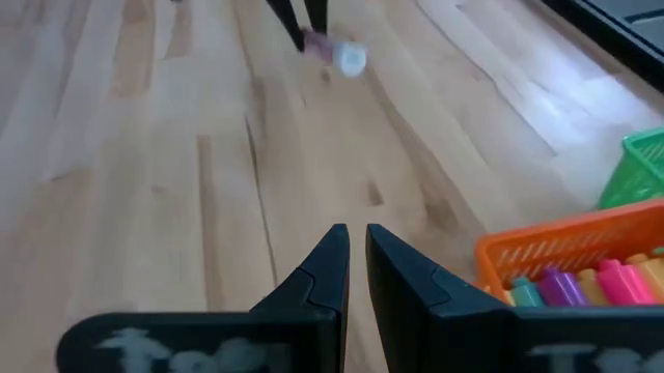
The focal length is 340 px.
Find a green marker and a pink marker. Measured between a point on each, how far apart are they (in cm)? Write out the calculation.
Green marker: pixel (526, 296), depth ≈ 18.4 cm
Pink marker: pixel (620, 280), depth ≈ 16.8 cm
Offset in the image plane ≈ 4.1 cm
Depth offset = 18.4 - 16.8 = 1.6 cm
Total distance = √(offset in the image plane² + depth offset²) = √(4.1² + 1.6²) = 4.4 cm
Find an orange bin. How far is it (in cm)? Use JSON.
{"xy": [614, 233], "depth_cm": 17.6}
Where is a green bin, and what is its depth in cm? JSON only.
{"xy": [635, 185], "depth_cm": 19.8}
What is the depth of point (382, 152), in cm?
27.2
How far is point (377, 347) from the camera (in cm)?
19.0
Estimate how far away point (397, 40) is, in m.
0.359
